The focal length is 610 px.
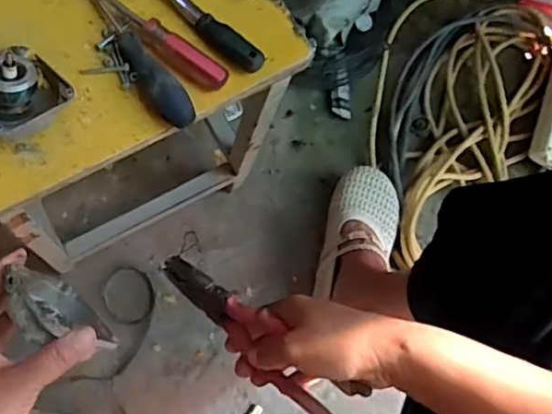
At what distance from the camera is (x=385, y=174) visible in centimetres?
95.9

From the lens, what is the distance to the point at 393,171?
3.156ft

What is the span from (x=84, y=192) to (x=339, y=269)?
39.6cm

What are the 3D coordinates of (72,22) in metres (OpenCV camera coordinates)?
(-0.182, -0.165, 0.518)

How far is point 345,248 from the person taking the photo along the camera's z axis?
0.884 meters

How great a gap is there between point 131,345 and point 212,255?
173 millimetres

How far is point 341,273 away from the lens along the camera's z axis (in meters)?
0.873

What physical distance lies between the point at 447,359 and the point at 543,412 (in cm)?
5.7

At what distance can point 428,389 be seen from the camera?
42.9 cm

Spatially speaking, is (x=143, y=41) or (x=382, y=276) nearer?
(x=143, y=41)

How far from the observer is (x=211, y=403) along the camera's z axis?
34.23 inches

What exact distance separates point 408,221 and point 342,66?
27.6cm

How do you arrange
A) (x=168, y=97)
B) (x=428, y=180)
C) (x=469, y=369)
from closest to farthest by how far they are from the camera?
(x=469, y=369)
(x=168, y=97)
(x=428, y=180)

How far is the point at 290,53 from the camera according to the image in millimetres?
541

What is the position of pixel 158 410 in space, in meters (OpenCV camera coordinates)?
(-0.167, 0.285, 0.857)

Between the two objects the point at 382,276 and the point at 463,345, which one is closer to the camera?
the point at 463,345

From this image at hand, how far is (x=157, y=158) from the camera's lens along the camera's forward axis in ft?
3.087

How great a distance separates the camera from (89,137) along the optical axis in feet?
1.627

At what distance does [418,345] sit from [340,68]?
2.212 feet

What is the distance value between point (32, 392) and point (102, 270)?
1.639 feet

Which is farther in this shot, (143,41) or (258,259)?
(258,259)

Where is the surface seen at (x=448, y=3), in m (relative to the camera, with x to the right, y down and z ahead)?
(0.289, -0.354, 1.116)

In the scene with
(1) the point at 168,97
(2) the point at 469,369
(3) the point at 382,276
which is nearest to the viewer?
(2) the point at 469,369
